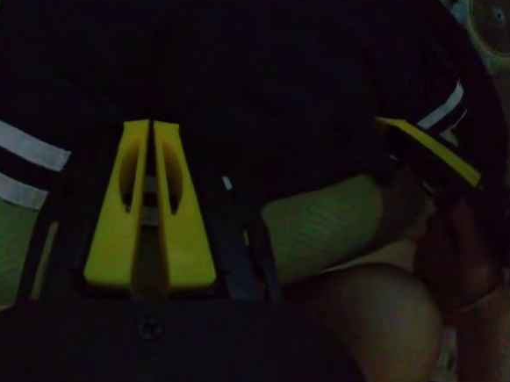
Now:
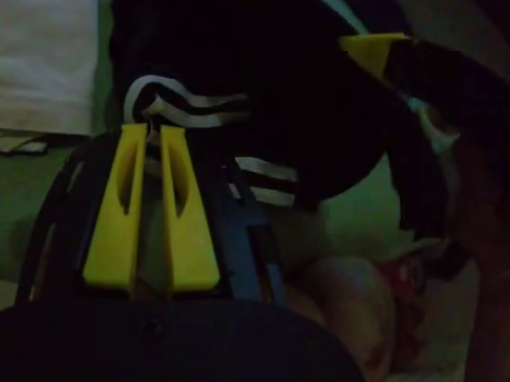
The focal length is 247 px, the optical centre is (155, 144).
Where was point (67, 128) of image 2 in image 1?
out of view
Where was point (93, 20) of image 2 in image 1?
out of view
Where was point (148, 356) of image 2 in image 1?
on the gripper
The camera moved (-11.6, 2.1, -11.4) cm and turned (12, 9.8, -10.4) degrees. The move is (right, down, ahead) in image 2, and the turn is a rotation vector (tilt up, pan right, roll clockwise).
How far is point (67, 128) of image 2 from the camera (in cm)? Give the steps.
Same point in image 1: out of view, so can't triangulate
Depth ~ 24.2 cm
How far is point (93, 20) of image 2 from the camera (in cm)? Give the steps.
Same point in image 1: out of view, so can't triangulate
Depth ~ 27.4 cm
